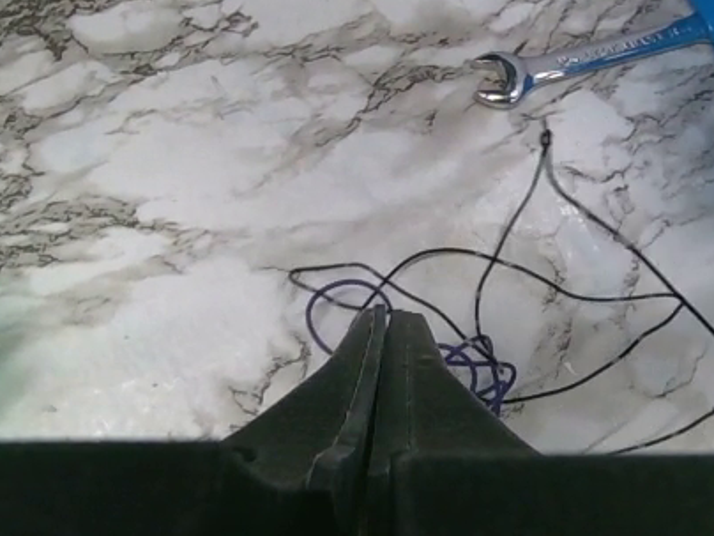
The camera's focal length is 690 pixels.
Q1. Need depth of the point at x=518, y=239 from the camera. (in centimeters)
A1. approximately 27.0 cm

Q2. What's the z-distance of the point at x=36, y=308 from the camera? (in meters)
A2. approximately 0.246 m

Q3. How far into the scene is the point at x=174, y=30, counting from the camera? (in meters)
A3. approximately 0.274 m

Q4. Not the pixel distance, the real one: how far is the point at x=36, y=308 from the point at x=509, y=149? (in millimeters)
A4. approximately 185 mm

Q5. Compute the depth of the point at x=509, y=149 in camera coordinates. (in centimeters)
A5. approximately 27.9 cm

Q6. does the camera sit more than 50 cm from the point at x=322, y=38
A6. no

